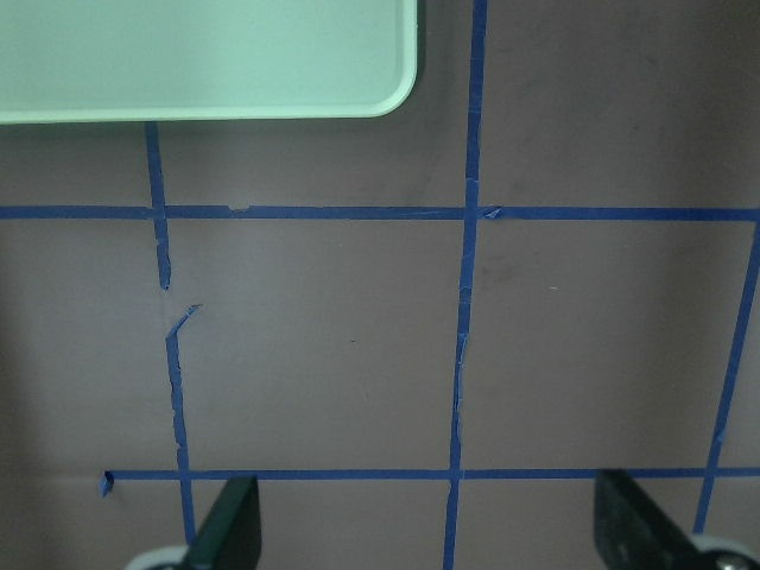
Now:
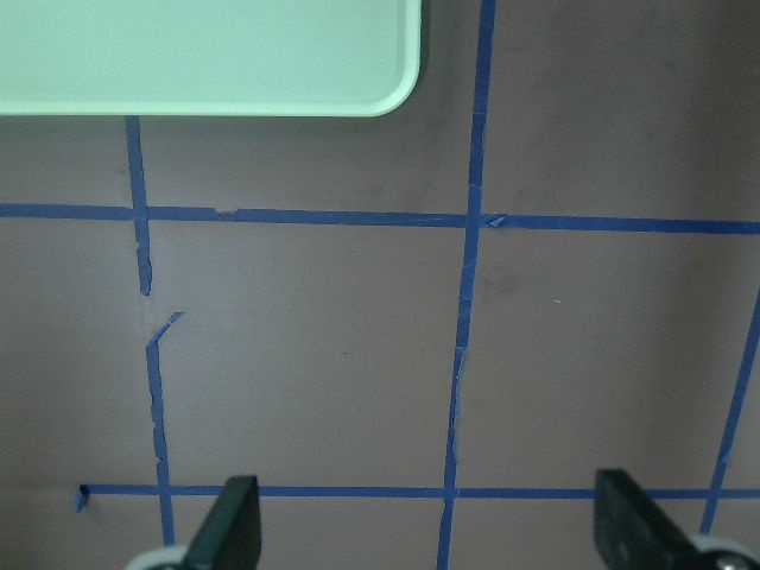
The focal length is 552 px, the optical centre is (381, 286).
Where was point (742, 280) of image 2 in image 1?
[730, 265]
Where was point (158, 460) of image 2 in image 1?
[178, 446]
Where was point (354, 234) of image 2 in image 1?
[359, 228]
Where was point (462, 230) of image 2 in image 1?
[461, 222]
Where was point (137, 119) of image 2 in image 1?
[155, 124]
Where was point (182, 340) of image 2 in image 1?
[199, 331]
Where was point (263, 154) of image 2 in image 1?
[272, 155]
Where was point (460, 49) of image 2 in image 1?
[454, 52]
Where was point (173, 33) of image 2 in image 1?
[188, 44]
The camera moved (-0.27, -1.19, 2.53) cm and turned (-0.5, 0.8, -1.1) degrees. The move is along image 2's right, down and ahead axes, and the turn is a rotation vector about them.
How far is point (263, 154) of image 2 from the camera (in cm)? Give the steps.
In image 1: (272, 155)
Lens distortion: small
Corrected for the turn = (272, 155) rotated by (0.5, -0.8, 1.1) degrees = (266, 147)
Shift in y = 147 - 154 = -7 px, too small to triangulate
Depth ≈ 39.0 cm
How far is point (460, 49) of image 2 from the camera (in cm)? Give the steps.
In image 1: (454, 52)
Lens distortion: small
Corrected for the turn = (454, 52) rotated by (0.5, -0.8, 1.1) degrees = (451, 48)
Shift in x = 451 - 460 = -9 px, too small to triangulate
Depth ≈ 37.4 cm
